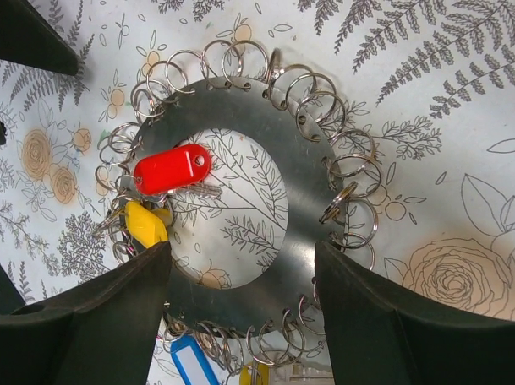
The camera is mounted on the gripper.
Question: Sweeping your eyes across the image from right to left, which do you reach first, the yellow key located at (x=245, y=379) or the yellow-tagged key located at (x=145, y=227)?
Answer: The yellow key

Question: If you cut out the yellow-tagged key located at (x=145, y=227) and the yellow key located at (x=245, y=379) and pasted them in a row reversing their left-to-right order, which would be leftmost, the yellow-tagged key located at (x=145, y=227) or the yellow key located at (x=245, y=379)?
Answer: The yellow key

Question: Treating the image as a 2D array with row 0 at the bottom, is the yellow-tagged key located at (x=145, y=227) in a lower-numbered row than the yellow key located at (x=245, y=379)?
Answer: No

